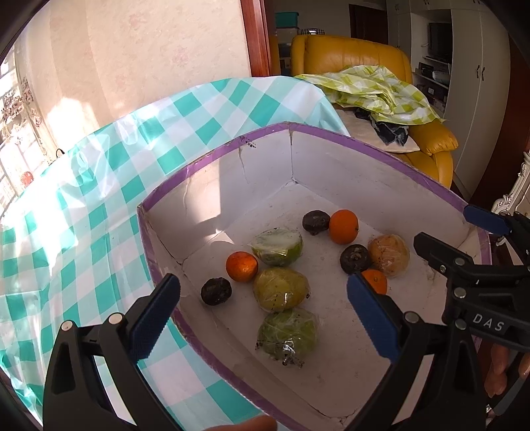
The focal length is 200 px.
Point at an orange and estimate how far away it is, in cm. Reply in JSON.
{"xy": [241, 265], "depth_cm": 22.4}
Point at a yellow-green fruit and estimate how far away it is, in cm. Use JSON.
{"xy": [280, 289], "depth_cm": 19.3}
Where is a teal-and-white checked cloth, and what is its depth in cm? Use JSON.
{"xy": [91, 186], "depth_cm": 37.6}
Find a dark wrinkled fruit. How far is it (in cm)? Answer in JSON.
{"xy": [216, 290], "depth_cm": 21.3}
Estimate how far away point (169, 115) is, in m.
0.43
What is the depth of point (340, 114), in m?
0.96
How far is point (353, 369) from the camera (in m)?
0.16
